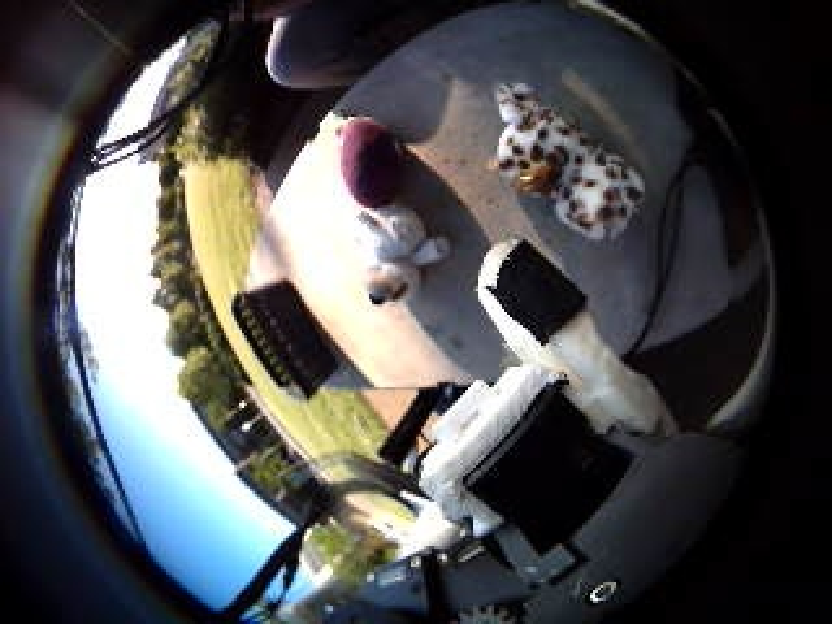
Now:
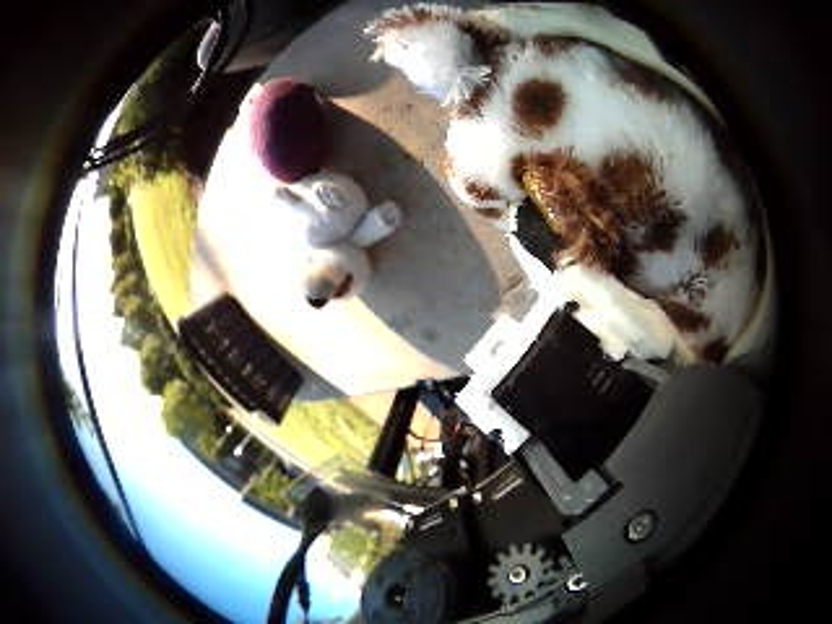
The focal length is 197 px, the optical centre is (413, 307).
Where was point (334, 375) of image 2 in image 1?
[367, 366]
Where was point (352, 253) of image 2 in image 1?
[410, 269]
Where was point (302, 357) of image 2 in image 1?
[344, 346]
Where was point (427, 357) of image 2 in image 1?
[452, 362]
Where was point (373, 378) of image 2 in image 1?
[400, 374]
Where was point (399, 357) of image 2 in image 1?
[427, 358]
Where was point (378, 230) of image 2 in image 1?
[431, 255]
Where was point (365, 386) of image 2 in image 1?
[392, 380]
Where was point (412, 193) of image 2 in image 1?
[459, 232]
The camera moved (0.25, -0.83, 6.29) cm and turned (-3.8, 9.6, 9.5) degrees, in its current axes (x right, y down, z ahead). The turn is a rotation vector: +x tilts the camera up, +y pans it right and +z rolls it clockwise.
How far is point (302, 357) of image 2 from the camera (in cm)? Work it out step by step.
In image 1: (344, 346)
Lens distortion: too large to triangulate
Depth by eye: about 40.2 cm
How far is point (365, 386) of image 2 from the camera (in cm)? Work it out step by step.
In image 1: (392, 380)
Lens distortion: small
With the camera's turn undone = (392, 380) rotated by (3.8, -9.6, -9.5) degrees = (370, 372)
Shift in y = 372 - 386 = -14 px
Pixels from centre = 372 - 307 = 65 px
Depth = (focal length * move down - pixels from centre * move ahead) / shift = (197 * (-0.83) - 65 * 6.29) / (-14) = (-163.51 - 408.85) / (-14) = -572.36 / (-14) = 40.9 cm
